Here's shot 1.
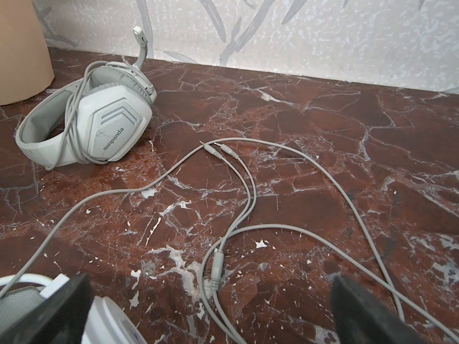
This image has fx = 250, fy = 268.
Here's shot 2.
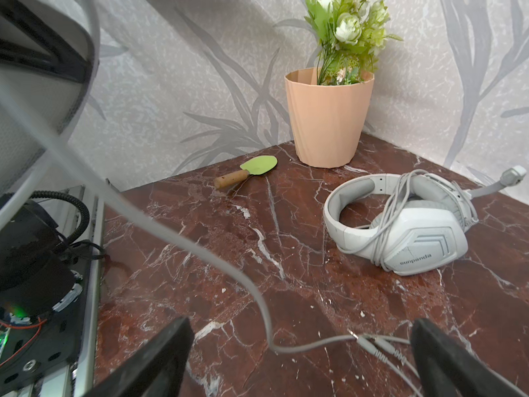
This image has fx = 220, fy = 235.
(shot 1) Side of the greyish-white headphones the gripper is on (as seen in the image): right
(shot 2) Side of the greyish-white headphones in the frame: right.
